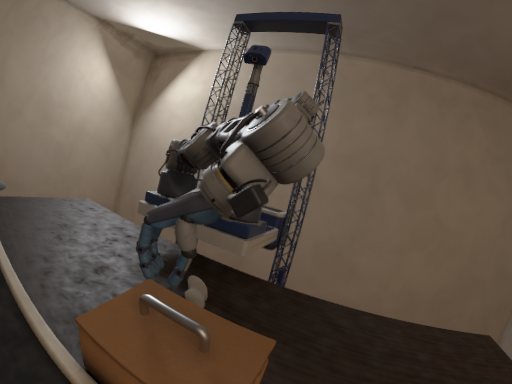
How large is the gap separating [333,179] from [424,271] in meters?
1.215

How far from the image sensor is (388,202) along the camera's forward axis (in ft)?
6.365

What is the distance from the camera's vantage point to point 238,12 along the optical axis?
1.801 metres

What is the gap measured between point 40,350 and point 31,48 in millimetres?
2792

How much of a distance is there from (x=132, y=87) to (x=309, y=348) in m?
3.454

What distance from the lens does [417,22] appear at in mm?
1236

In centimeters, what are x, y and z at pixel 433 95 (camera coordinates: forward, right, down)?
(177.9, 166.7, -90.6)

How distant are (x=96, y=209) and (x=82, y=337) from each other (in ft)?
3.393

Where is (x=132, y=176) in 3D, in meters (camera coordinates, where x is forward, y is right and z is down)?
(3.022, -1.652, -0.207)

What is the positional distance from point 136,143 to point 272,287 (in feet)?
9.686

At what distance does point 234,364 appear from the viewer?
9.89 inches

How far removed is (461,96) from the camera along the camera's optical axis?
5.459ft

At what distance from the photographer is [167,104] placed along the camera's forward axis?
112.15 inches

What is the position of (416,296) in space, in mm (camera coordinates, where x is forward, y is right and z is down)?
(1790, 1469, 956)

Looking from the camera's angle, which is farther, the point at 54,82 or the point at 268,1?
the point at 54,82

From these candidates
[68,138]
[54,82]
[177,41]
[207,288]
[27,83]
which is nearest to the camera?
[207,288]

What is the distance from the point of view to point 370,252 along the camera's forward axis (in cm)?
197.9

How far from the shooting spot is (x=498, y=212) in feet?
4.958

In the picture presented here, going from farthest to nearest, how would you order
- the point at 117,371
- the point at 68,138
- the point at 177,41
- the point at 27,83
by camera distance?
the point at 177,41, the point at 68,138, the point at 27,83, the point at 117,371

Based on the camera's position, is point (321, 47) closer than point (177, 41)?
Yes

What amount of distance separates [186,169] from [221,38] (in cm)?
219.3

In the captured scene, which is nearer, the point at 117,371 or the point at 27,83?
the point at 117,371

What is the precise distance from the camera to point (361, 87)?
6.690ft
